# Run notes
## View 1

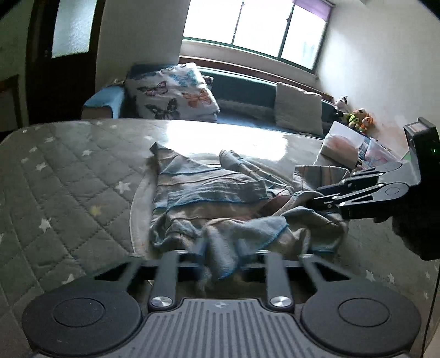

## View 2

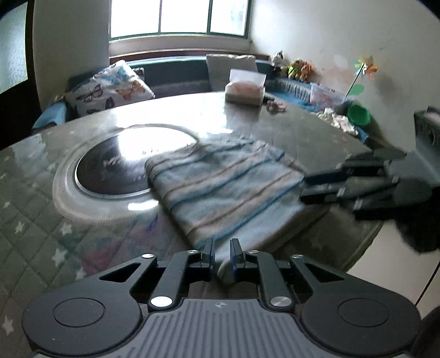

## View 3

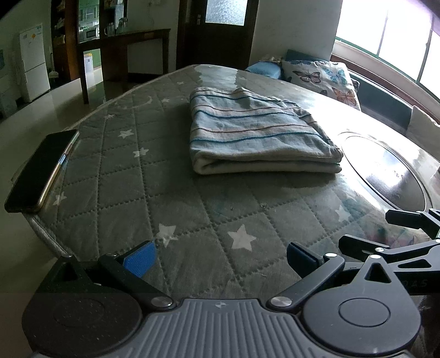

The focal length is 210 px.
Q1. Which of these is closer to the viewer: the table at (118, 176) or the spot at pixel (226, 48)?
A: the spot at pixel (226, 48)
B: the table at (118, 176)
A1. B

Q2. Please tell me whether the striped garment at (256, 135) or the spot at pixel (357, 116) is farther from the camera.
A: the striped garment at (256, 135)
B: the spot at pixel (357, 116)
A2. B

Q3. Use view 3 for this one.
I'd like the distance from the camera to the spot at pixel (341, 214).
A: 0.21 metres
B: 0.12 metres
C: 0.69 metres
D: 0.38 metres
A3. A

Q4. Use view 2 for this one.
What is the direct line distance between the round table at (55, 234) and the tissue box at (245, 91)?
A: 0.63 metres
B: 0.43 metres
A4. A

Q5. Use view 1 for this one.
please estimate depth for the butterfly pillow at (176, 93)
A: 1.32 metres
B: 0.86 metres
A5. A

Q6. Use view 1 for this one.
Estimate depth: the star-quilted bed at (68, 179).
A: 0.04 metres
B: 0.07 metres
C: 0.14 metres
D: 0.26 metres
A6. D

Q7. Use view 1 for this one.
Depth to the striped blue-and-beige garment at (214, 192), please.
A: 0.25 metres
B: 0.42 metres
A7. A

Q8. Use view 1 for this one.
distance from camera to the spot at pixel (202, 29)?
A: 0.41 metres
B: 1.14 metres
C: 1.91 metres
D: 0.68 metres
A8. C

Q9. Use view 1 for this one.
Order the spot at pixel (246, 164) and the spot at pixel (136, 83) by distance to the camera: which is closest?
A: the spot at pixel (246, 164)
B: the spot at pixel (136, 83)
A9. A

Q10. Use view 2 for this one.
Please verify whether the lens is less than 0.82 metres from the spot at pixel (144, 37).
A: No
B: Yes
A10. A

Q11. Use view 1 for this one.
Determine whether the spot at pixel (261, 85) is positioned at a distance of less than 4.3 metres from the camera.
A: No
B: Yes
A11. B

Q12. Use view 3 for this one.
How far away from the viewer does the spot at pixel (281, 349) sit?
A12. 0.04 metres

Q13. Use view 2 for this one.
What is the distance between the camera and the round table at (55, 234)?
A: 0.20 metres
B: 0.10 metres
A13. A

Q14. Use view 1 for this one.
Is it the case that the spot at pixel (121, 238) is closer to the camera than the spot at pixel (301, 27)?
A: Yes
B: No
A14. A

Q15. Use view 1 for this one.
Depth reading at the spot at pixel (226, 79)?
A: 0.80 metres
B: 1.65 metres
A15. B

